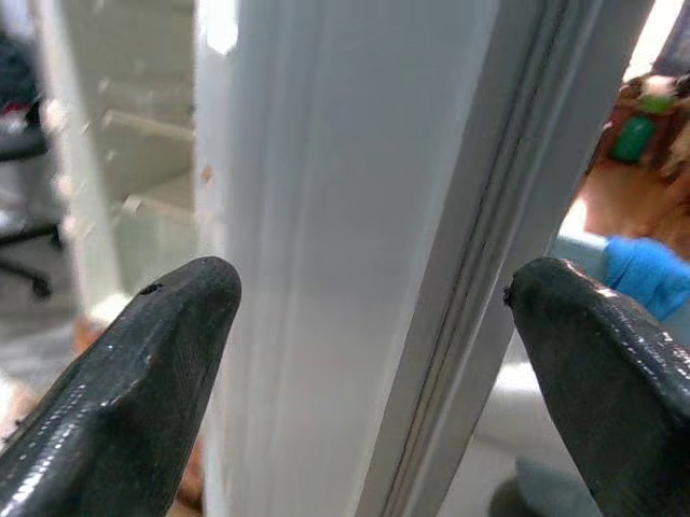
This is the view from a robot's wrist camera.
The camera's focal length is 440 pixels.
**Is the spot at (58,108) more than 520 millimeters from where the picture was taken? Answer yes or no.**
yes

**From where the camera stands, is the spot at (221,318) or the spot at (628,407) closer?**
spot at (628,407)

**Find out if the spot at (607,443) is farther than 39 millimeters from the camera
Answer yes or no.**
yes

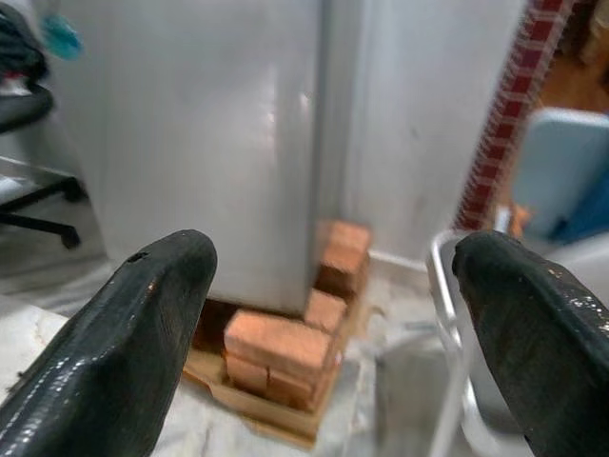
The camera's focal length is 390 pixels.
**Is the spot at (279,382) more than 410 millimeters from where the picture was taken? Answer yes or no.**
yes

**From where the camera stands, is the spot at (404,180) or the spot at (552,282) closer?**
spot at (552,282)

**Find out if the spot at (182,255) is farther than 100 millimeters from the camera
Answer yes or no.**
no

